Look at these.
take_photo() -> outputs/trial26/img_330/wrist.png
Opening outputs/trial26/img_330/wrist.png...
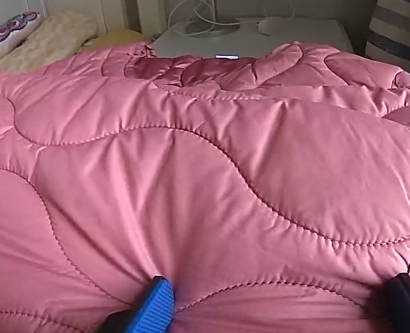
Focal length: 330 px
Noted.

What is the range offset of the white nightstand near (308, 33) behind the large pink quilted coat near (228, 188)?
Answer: It's 69.9 centimeters farther away.
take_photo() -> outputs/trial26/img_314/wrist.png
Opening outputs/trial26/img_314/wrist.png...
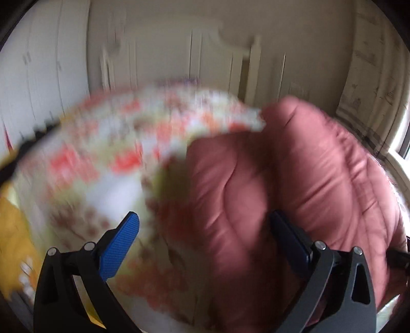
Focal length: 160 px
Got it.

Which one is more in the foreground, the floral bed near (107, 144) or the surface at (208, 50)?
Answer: That's the floral bed near (107, 144).
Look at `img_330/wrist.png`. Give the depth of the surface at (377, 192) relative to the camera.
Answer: It's about 10.6 centimeters away.
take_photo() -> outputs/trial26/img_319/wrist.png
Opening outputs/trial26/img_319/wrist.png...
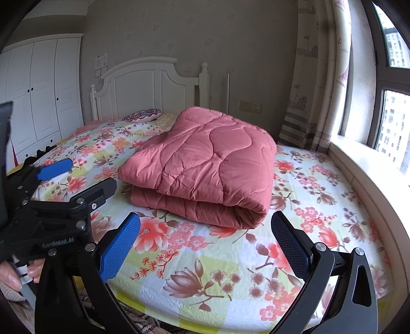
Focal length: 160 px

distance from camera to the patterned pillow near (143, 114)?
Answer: 125.8 centimeters from the camera.
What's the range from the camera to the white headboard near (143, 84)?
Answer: It's about 139.4 centimeters away.
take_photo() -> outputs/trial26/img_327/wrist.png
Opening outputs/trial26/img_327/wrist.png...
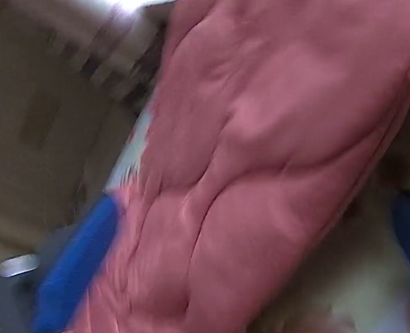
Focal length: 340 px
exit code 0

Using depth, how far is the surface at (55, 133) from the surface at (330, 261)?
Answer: It comes to 110.1 centimeters.
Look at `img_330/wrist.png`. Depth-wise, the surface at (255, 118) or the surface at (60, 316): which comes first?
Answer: Looks like the surface at (60, 316).
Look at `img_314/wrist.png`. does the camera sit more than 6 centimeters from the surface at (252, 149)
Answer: Yes.
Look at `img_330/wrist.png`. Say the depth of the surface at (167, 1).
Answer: Looks like 99.5 centimeters.
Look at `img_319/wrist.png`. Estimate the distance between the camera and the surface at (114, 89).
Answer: Estimated at 147.3 centimeters.
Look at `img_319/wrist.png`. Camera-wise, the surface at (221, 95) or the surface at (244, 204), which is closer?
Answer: the surface at (244, 204)
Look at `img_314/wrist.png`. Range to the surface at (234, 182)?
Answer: It's roughly 12.3 centimeters from the lens.
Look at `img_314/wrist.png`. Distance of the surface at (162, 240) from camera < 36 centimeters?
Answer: Yes.
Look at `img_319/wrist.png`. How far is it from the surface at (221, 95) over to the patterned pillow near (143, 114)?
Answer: approx 71.1 centimeters
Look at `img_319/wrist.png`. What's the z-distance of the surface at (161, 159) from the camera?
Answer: 21.8 centimeters from the camera.
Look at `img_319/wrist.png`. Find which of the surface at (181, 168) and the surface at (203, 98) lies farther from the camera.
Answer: That would be the surface at (203, 98).
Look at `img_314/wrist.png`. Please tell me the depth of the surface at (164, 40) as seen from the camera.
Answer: Its depth is about 99.1 centimeters.
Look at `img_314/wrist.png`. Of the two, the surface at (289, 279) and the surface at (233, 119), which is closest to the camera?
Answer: It looks like the surface at (289, 279) is nearer.
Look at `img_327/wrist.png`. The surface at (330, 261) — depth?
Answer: It's about 12.8 centimeters away.
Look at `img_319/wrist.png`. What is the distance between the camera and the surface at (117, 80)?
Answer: Approximately 141.2 centimeters.
